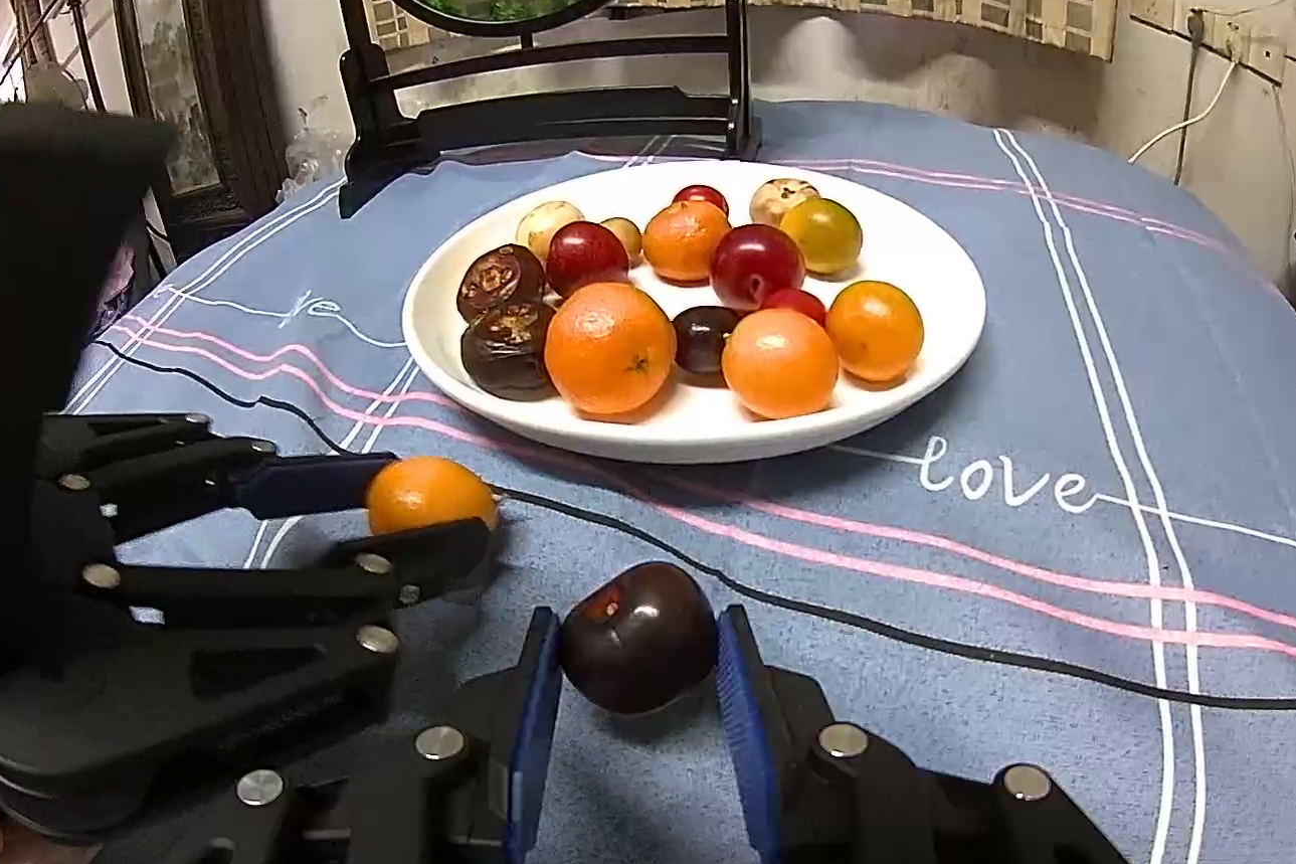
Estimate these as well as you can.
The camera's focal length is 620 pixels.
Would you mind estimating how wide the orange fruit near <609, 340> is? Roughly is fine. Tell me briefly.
For the orange fruit near <609, 340>, the width is 44 millimeters.
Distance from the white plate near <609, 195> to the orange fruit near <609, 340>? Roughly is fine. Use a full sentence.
Measured point to point, the orange fruit near <609, 340> and the white plate near <609, 195> are 188 millimeters apart.
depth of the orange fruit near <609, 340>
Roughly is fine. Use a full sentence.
The orange fruit near <609, 340> appears at a camera distance of 196 millimeters.
